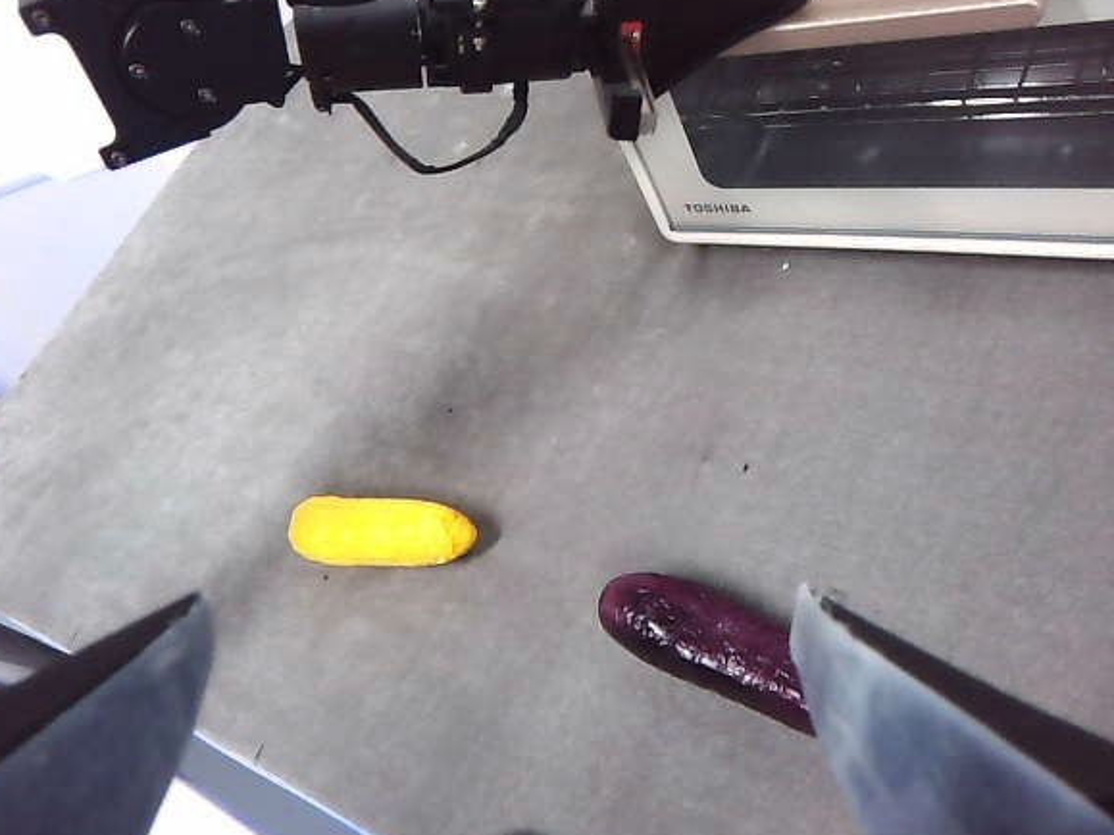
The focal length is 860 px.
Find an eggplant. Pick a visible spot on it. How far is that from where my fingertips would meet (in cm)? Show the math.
Where the fingertips would meet: pixel (512, 612), depth ≈ 13.4 cm
Eggplant: pixel (708, 647), depth ≈ 39.7 cm
Forward = object depth − fingertip depth = 39.7 − 13.4 = 26.3 cm
Right of the fingertips ≈ 8.9 cm
Down from the fingertips ≈ 6.7 cm
Total distance = √(forward² + right² + down²) = √(26.3² + 8.9² + 6.7²) = 28.6 cm
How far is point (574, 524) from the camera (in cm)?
50.3
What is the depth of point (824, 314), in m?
0.502
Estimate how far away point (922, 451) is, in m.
0.433
